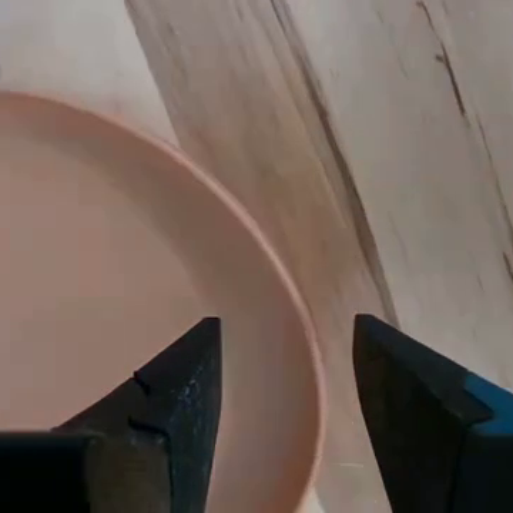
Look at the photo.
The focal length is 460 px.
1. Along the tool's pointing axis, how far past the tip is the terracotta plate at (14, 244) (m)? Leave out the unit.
0.047
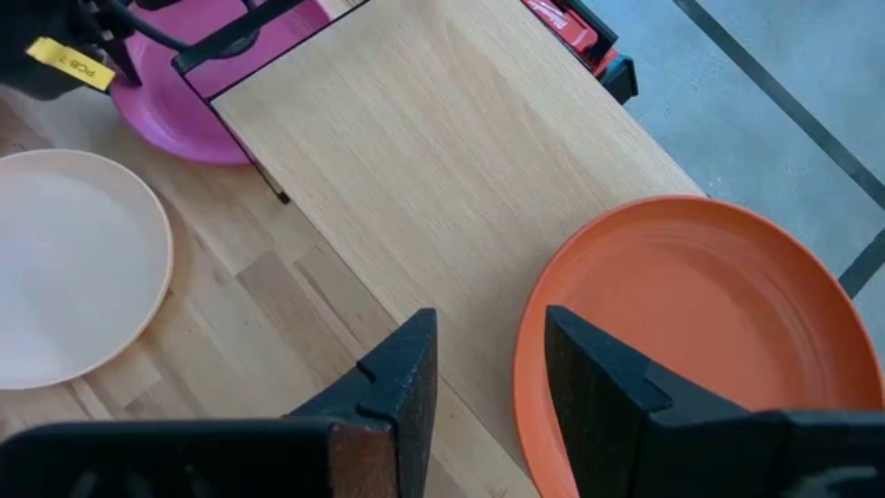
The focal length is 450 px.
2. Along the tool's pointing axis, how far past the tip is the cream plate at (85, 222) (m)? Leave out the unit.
0.256
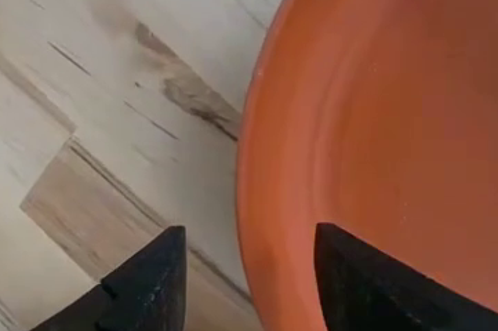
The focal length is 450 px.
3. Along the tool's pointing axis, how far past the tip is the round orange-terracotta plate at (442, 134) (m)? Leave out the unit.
0.027
